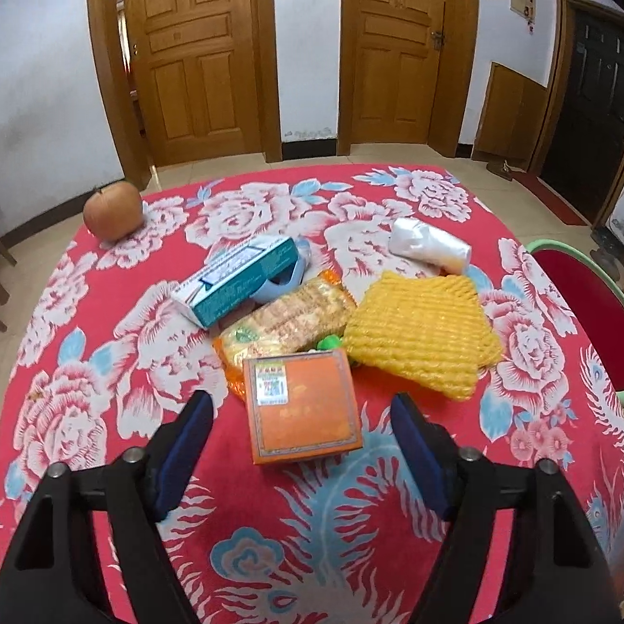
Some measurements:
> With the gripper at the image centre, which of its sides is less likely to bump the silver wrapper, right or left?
Left.
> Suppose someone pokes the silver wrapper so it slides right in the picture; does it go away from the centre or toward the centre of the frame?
Away from the centre.
